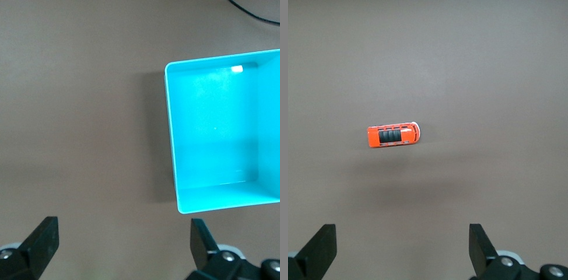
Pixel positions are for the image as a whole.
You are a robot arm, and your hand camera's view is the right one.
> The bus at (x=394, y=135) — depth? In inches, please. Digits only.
20.1
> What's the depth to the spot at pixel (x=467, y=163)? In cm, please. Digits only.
58.2
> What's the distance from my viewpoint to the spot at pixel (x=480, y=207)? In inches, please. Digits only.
23.6
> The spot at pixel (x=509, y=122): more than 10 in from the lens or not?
Yes
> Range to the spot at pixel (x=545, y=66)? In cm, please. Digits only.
55.7
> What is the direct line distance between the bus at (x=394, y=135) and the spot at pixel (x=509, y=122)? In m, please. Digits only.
0.289
